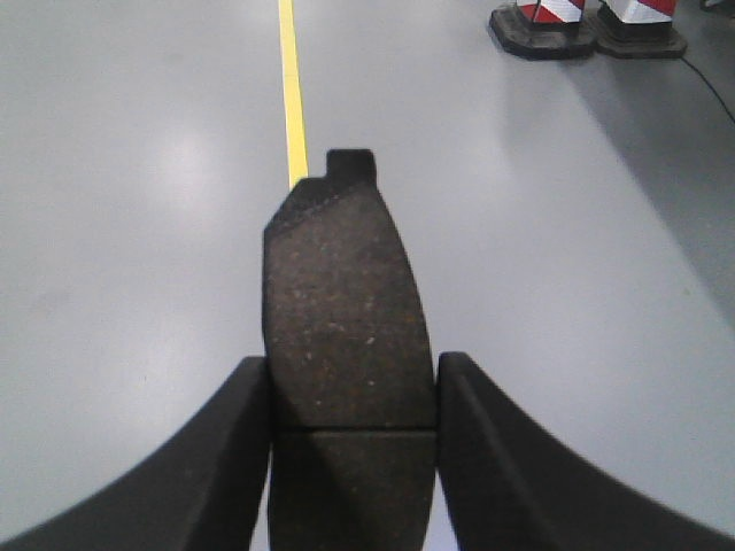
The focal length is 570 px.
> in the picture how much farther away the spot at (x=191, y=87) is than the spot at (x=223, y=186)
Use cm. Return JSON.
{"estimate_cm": 34}
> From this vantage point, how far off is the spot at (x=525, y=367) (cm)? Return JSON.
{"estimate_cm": 125}
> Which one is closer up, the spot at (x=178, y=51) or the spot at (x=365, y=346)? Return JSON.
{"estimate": "spot at (x=365, y=346)"}
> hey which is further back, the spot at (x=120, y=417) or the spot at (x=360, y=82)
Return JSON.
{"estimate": "spot at (x=360, y=82)"}
